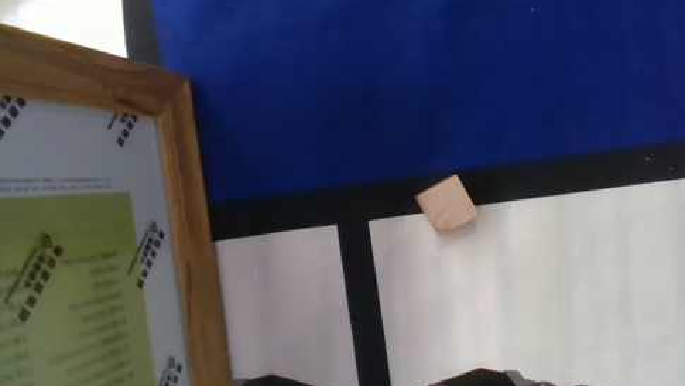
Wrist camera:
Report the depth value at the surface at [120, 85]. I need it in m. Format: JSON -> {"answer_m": 0.365}
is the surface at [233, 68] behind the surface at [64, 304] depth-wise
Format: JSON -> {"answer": true}
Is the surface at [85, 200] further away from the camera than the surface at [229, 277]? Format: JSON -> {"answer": false}
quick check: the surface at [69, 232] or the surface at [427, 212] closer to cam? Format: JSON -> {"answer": "surface at [69, 232]"}
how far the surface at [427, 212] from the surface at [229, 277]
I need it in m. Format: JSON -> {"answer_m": 0.138}
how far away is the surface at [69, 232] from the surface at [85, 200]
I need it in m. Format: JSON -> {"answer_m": 0.021}
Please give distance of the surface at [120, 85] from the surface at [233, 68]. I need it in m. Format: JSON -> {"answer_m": 0.085}
